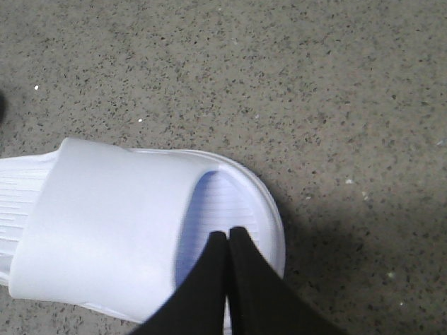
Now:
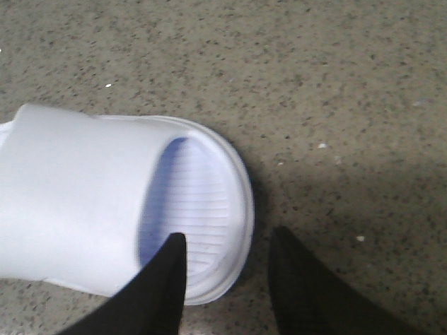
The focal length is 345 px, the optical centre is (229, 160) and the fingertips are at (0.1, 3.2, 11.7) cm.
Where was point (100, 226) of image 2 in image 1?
[138, 254]
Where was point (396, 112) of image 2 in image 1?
[420, 150]
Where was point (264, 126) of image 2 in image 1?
[291, 161]
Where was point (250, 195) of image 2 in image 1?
[282, 228]
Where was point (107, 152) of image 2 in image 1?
[144, 184]
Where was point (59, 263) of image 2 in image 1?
[99, 288]
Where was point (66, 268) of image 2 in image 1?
[106, 293]
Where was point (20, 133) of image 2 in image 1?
[62, 165]
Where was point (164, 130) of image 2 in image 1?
[196, 164]
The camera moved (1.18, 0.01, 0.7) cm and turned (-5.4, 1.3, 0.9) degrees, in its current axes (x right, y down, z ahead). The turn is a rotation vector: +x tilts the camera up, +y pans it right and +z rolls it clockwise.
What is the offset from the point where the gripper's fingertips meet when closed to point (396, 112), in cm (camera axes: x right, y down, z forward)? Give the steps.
Same point in image 1: (420, 150)
Lens distortion: small
Corrected for the turn = (420, 150) rotated by (5.4, -1.3, -0.9) degrees = (411, 115)
Shift in x = 411 - 396 = 15 px
Pixels from centre = 411 - 229 = 182 px
Depth = (focal length · move right - pixels from centre · move ahead) / shift = (345 · 1.18 - 182 · 0.7) / 15 = (407.1 - 127.4) / 15 = 279.7 / 15 = 18.6 cm
Right of the camera = (x - centre x) · depth / focal length = (396 - 229) · 18.6 / 345 = 9.0 cm
Down from the camera = (y - centre y) · depth / focal length = (112 - 160) · 18.6 / 345 = -2.6 cm
Offset = (right, down, depth) - fingertips = (9.0, -2.6, 18.6) - (0.1, 3.2, 11.7) = (8.9, -5.8, 6.9) cm
Would closing now pinch that exact spot? no
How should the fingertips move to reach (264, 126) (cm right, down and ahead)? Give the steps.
Same point in image 1: (291, 161)
Lens distortion: small
Corrected for the turn = (291, 161) rotated by (5.4, -1.3, -0.9) degrees = (283, 128)
Shift in x = 283 - 264 = 19 px
Pixels from centre = 283 - 229 = 54 px
Depth = (focal length · move right - pixels from centre · move ahead) / shift = (345 · 1.18 - 54 · 0.7) / 19 = (407.1 - 37.8) / 19 = 369.3 / 19 = 19.4 cm
Right of the camera = (x - centre x) · depth / focal length = (264 - 229) · 19.4 / 345 = 2.0 cm
Down from the camera = (y - centre y) · depth / focal length = (126 - 160) · 19.4 / 345 = -1.9 cm
Offset = (right, down, depth) - fingertips = (2.0, -1.9, 19.4) - (0.1, 3.2, 11.7) = (1.9, -5.1, 7.7) cm
Would closing now pinch that exact spot? no
